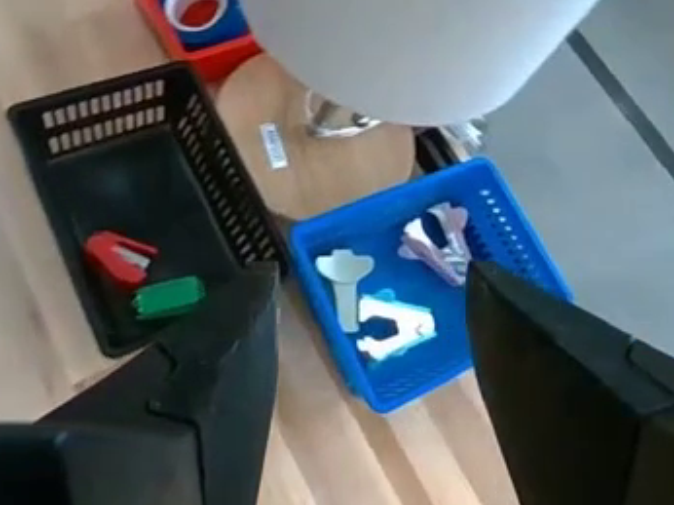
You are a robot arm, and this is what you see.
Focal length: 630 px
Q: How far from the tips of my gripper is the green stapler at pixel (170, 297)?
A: Around 273 mm to the green stapler at pixel (170, 297).
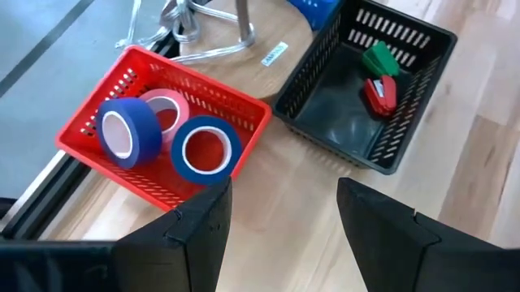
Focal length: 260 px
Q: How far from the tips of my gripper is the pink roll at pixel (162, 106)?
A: Around 207 mm to the pink roll at pixel (162, 106).
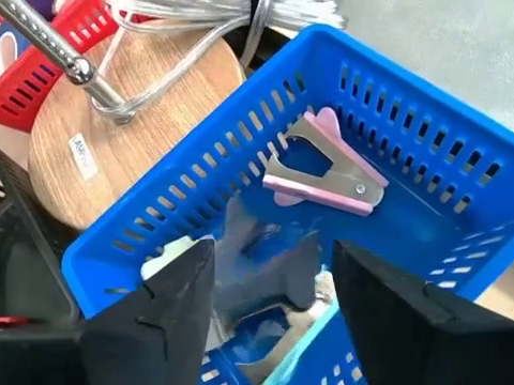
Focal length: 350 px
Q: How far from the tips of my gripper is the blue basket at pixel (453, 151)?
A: Around 80 mm to the blue basket at pixel (453, 151).
